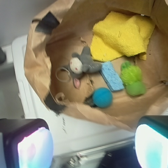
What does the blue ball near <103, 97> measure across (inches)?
It measures about 1.6 inches.
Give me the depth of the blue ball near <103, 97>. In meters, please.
About 0.226 meters from the camera.
